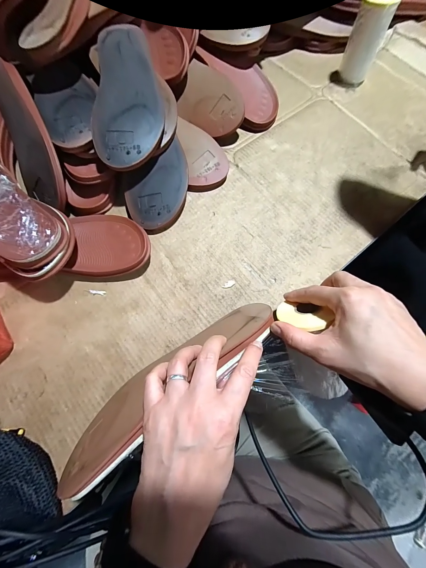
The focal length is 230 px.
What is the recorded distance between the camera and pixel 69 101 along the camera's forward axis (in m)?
0.341

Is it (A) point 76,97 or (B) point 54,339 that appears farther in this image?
(A) point 76,97

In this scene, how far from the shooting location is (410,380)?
17.0 centimetres

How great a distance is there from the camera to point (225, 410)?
0.581ft

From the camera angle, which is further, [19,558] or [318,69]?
[318,69]

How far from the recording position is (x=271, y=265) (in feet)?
1.108

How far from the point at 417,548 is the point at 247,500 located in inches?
41.50

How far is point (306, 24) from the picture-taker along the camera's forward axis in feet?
1.504

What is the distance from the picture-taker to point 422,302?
43.4cm

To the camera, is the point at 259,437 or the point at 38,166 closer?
the point at 38,166

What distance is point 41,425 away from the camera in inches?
10.73

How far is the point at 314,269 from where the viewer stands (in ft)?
1.095

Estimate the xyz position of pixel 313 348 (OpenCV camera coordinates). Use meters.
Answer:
(0.092, 0.059, 0.207)

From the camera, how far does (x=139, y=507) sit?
0.161 meters

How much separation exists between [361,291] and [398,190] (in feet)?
0.968

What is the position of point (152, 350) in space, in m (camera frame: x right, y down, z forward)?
(-0.081, 0.088, 0.300)

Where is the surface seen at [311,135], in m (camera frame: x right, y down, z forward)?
(0.179, -0.269, 0.409)

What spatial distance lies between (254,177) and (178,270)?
208mm

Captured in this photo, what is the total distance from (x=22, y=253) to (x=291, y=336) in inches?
12.53

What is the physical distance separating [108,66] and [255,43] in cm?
25.9

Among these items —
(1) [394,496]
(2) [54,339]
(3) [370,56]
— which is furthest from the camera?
(1) [394,496]

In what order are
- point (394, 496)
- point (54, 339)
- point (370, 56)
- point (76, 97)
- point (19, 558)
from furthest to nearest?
1. point (394, 496)
2. point (370, 56)
3. point (76, 97)
4. point (54, 339)
5. point (19, 558)

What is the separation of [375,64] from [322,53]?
4.34 inches
